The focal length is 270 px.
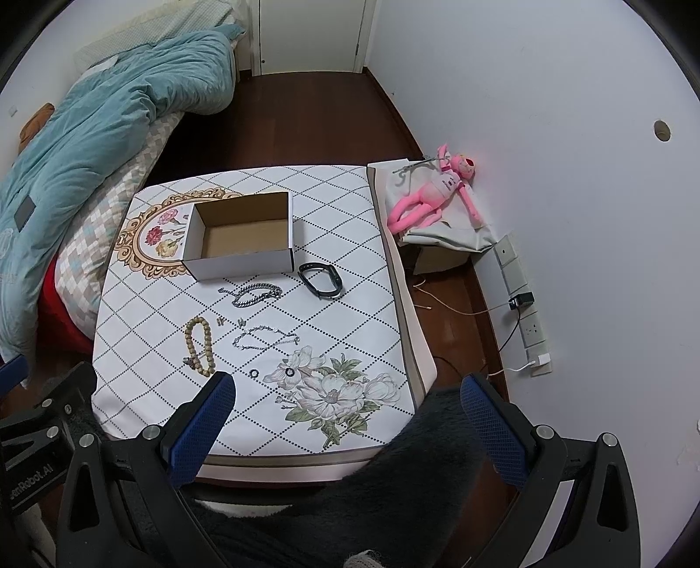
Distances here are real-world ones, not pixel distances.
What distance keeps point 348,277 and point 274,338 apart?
0.515 ft

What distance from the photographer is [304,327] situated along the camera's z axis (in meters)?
0.407

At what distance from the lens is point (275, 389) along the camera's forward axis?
1.198ft

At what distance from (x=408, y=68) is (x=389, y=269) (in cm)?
133.4

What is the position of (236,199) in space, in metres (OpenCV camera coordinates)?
(-0.188, -0.165, 0.408)

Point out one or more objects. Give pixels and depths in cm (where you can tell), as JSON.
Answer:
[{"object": "pink plush toy", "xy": [432, 196], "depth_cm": 84.5}, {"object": "wooden bead bracelet", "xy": [199, 344]}, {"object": "black wristband", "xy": [320, 279], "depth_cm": 44.1}, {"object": "open empty cardboard box", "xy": [243, 240], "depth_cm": 45.0}, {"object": "thick silver chain bracelet", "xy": [256, 295]}, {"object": "thin silver chain", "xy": [264, 337]}]

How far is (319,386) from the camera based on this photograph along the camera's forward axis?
376 mm

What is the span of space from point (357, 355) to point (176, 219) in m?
0.443

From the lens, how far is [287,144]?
47.04 inches

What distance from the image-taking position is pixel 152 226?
44.3cm

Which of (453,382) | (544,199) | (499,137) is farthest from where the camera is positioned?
(453,382)

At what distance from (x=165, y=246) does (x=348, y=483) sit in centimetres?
50.7

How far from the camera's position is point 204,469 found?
303 mm

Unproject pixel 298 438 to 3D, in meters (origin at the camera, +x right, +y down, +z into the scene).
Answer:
(-0.070, 0.200, 0.342)

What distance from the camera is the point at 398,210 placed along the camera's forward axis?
0.819 m

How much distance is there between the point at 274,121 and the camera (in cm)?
127.3

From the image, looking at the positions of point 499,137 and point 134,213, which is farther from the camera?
point 499,137

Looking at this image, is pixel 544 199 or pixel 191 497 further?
pixel 544 199
